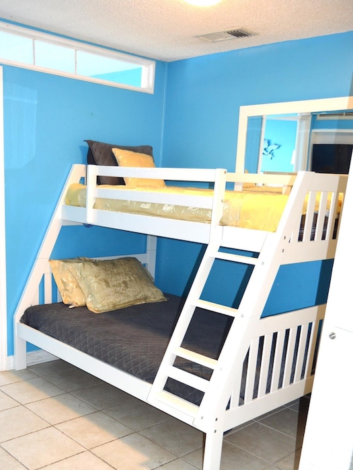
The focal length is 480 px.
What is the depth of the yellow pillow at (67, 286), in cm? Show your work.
Edges: (71, 259), (71, 308)
Real size ~ 36.2 cm
Apparent size = 308 - 259 = 49 px
Distance = focal length * real size / apparent size = 480 * 36.2 / 49 = 354.6 cm
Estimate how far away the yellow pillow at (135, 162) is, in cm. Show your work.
Edges: (112, 148), (165, 186)
Real size ~ 48.0 cm
Apparent size = sqrt((165 - 112)**2 + (186 - 148)**2) = 65 px
Distance = focal length * real size / apparent size = 480 * 48.0 / 65 = 354.5 cm
